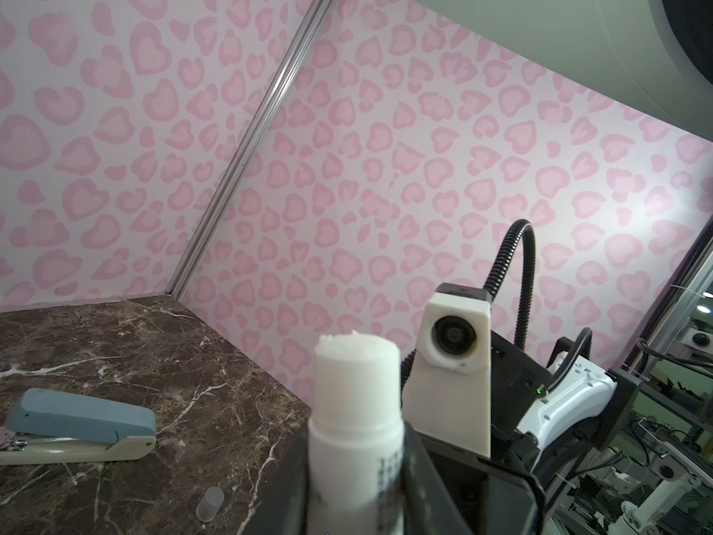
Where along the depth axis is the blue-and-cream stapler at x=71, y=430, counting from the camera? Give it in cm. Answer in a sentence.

That's 33.4 centimetres.

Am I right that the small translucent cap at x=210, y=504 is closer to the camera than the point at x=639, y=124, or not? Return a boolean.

True

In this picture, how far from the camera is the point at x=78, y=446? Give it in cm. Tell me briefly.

About 34.7 centimetres.

